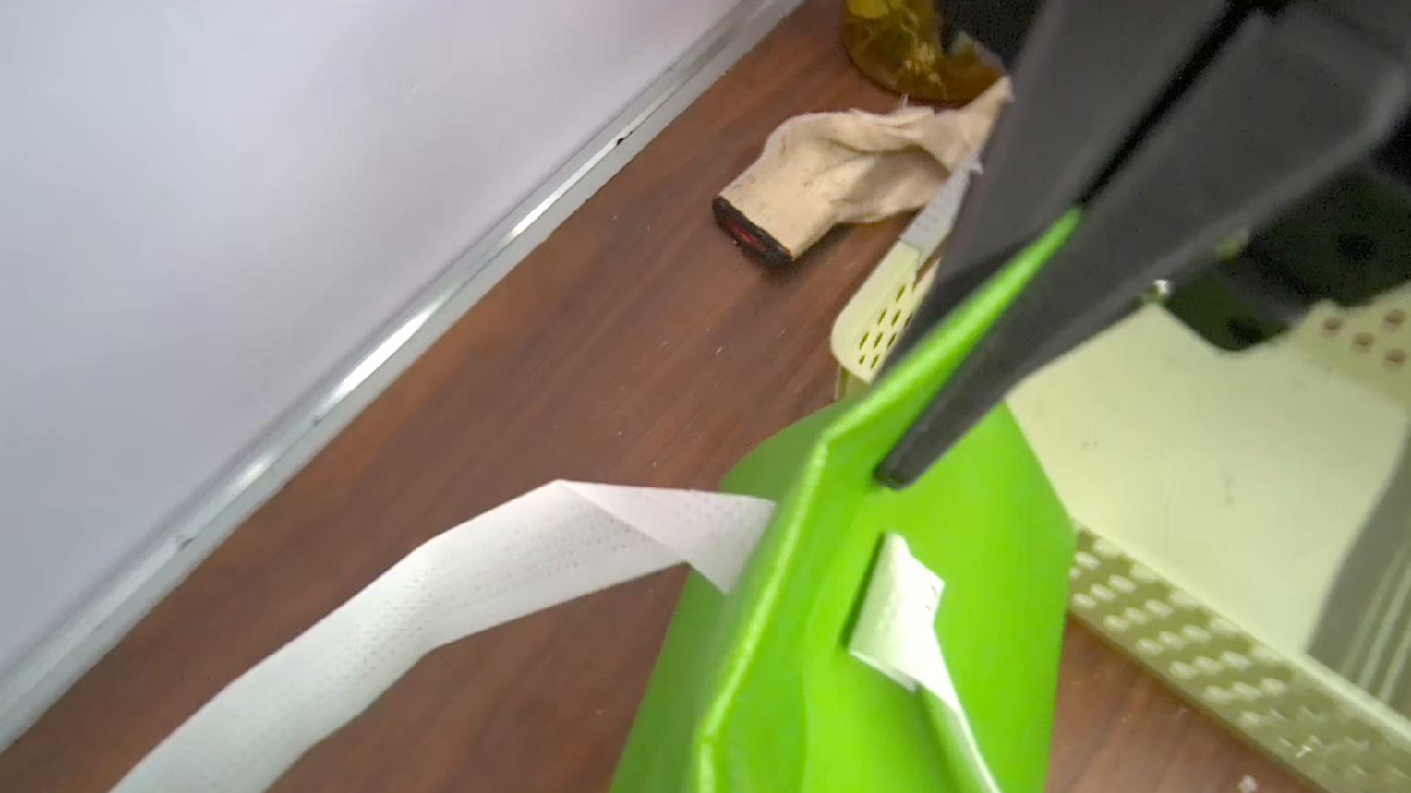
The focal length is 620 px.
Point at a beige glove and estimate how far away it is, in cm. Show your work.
Pixel: (845, 166)
Edges: (845, 111), (891, 215)
Span in the image = sqrt((891 - 845)**2 + (215 - 111)**2) = 114 px
Physical span ~ 6.6 cm
Distance = focal length * physical span / span in the image = 620 * 6.6 / 114 = 35.9 cm
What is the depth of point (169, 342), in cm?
30.3
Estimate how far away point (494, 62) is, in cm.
34.5
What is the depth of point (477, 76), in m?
0.342
